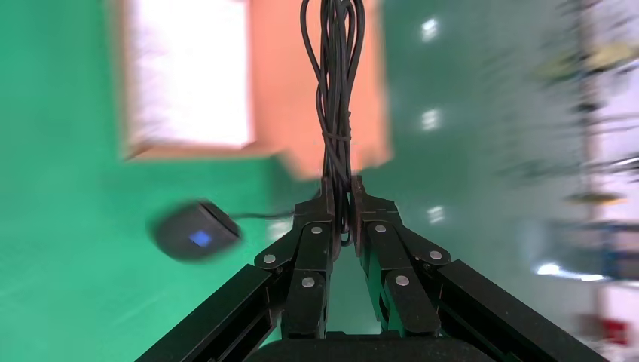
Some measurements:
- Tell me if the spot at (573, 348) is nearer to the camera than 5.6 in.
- yes
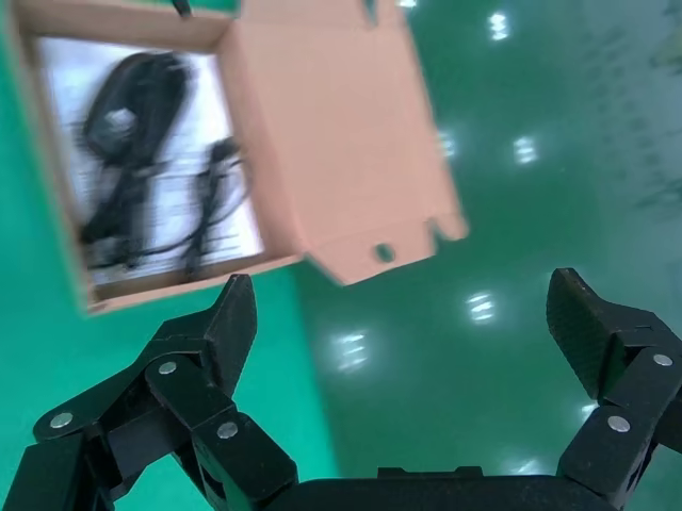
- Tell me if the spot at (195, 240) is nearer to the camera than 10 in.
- no
